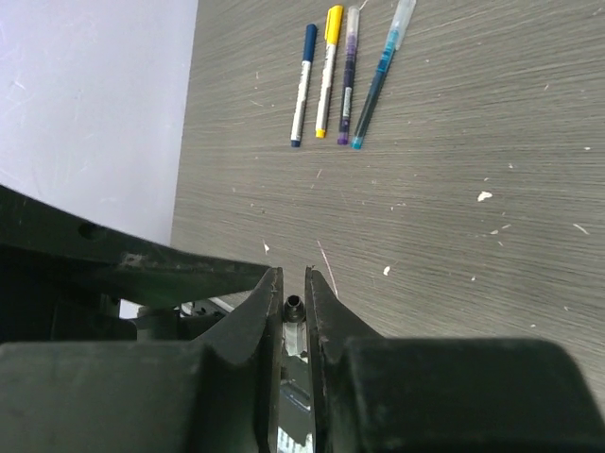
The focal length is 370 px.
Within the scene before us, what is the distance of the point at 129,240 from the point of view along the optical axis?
0.147m

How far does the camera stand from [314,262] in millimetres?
413

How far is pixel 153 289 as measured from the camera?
16.6cm

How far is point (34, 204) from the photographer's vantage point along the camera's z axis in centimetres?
13.2

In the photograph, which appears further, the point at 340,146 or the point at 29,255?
the point at 340,146

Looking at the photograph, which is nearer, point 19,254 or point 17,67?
point 19,254

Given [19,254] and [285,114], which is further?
[285,114]

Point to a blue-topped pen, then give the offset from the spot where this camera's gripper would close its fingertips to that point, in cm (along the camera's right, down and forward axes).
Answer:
(302, 85), offset (0.9, -18.8, 28.3)

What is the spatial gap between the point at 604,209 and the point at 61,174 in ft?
2.422

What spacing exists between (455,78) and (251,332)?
0.294 m

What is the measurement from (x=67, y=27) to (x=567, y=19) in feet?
2.313

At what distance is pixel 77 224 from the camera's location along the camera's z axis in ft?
0.456

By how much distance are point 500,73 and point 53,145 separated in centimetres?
67.3

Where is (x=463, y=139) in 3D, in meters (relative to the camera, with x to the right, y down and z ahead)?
(0.131, -0.072, 0.291)

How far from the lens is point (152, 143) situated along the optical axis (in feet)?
2.395

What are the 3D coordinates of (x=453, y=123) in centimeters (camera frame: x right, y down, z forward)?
(12.6, -8.7, 29.8)

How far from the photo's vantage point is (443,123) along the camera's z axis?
304 mm

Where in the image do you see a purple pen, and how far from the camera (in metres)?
(347,81), 0.379 metres

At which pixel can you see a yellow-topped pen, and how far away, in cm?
(327, 71), 40.0 cm

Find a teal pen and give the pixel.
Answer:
(376, 81)

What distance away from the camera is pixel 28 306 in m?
0.135
